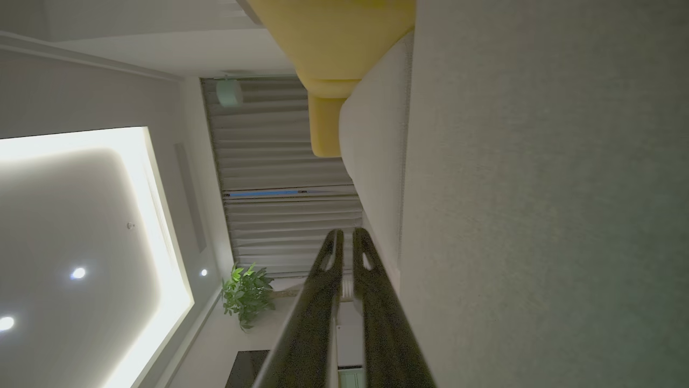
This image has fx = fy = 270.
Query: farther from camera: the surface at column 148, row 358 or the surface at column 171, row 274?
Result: the surface at column 171, row 274
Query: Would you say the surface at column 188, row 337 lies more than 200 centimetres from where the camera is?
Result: yes
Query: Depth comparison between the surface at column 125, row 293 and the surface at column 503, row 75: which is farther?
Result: the surface at column 125, row 293
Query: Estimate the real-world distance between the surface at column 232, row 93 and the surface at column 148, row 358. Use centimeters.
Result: roughly 279 centimetres
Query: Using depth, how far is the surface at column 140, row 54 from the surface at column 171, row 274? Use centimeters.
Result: roughly 226 centimetres
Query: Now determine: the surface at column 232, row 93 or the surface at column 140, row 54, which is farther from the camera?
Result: the surface at column 232, row 93
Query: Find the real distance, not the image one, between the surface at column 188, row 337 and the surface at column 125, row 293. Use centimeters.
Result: roughly 104 centimetres
